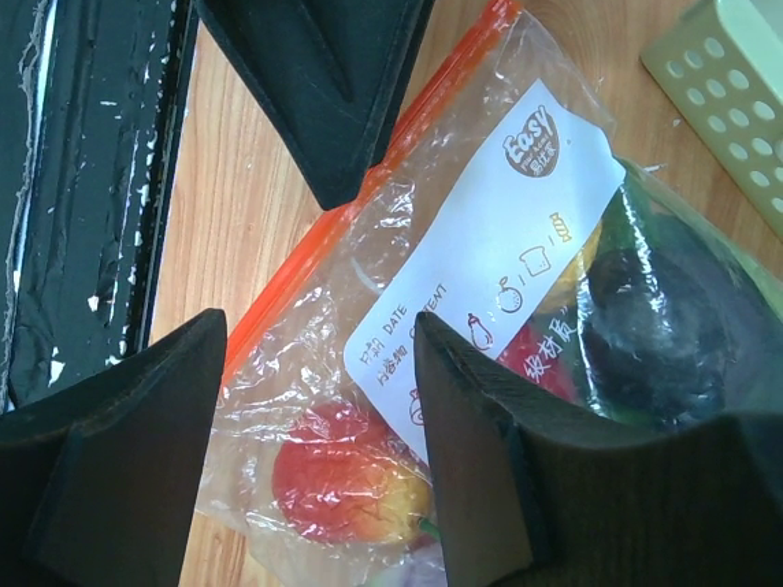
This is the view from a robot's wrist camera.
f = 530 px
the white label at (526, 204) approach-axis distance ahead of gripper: 2.2 in
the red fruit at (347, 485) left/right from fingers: 0.3 in to the right
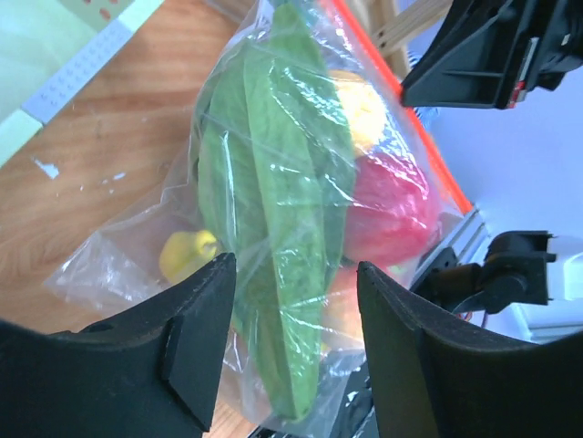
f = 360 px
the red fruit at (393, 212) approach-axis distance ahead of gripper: 2.6 in
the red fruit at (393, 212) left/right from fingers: 2.3 in to the right
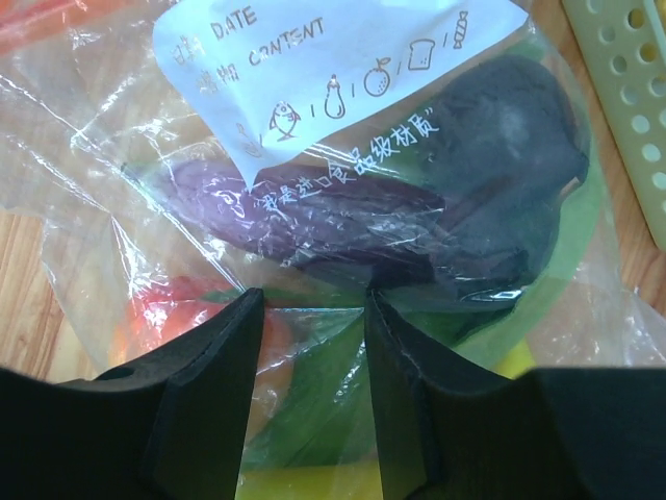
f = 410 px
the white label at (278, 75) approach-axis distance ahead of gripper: 1.2 in
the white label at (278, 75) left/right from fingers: 0.3 in to the left
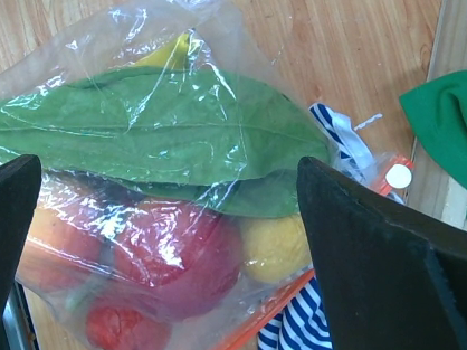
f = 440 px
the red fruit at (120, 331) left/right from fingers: 1.4 in to the left
